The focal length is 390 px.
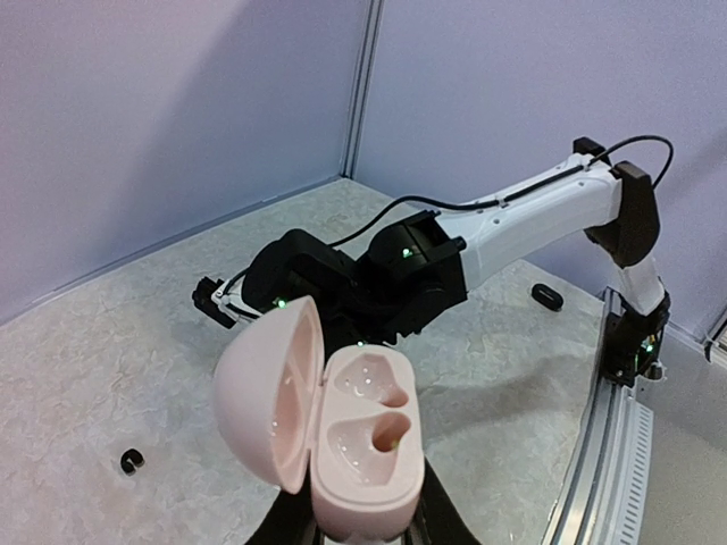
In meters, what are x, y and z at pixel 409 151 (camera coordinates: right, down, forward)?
(0.123, -0.290, 0.938)

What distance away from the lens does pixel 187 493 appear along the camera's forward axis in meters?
0.308

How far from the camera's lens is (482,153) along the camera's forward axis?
827 millimetres

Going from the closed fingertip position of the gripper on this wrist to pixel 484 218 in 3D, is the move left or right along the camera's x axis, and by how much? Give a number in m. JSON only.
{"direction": "right", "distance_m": 0.102}

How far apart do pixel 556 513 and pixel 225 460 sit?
366 mm

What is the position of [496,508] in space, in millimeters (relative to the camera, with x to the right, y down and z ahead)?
(146, 257, 341)

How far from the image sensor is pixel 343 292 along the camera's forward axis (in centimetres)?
29.2

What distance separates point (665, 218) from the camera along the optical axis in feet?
2.052

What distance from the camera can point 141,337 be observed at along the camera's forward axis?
45.5 cm

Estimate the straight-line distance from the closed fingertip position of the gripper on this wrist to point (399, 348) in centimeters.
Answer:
44.1

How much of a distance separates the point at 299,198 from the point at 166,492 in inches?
26.44

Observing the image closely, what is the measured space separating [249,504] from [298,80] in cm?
76.7

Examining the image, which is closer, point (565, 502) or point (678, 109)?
point (565, 502)

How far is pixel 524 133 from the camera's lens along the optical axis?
0.749m

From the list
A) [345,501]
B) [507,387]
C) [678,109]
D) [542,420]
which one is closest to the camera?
[345,501]

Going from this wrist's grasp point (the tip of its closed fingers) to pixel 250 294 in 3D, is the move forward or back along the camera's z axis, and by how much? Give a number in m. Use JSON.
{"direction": "forward", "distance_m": 0.194}

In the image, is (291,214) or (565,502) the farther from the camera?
(291,214)

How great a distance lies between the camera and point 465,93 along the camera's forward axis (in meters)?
0.791

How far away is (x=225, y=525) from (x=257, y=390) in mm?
331

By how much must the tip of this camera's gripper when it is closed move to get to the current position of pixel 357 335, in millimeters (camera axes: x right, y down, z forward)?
(-3, 3, 219)

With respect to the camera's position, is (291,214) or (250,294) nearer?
(250,294)

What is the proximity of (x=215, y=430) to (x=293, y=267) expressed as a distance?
0.756ft

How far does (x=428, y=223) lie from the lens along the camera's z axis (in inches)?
12.74

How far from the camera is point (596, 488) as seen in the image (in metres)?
0.360

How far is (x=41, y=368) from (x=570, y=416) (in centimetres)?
71.2

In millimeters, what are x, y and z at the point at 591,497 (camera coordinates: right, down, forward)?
(276, 276, 350)

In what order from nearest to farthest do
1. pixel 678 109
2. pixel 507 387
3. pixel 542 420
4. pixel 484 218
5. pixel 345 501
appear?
pixel 345 501
pixel 484 218
pixel 542 420
pixel 507 387
pixel 678 109
